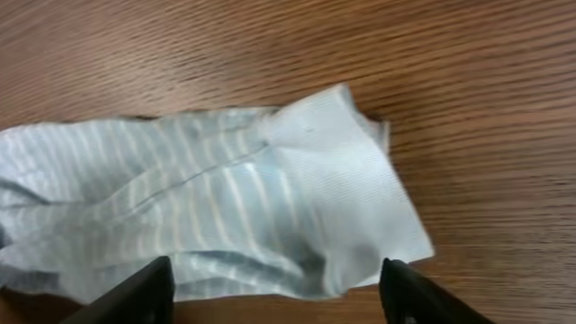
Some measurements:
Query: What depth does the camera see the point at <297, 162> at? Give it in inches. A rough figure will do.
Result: 5 in
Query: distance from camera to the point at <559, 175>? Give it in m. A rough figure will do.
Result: 0.11 m
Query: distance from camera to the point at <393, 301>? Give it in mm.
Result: 87 mm
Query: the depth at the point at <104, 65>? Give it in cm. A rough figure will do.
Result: 15 cm
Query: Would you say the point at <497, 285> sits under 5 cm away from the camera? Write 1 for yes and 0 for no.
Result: 0
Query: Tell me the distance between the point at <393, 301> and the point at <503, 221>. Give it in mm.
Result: 64 mm
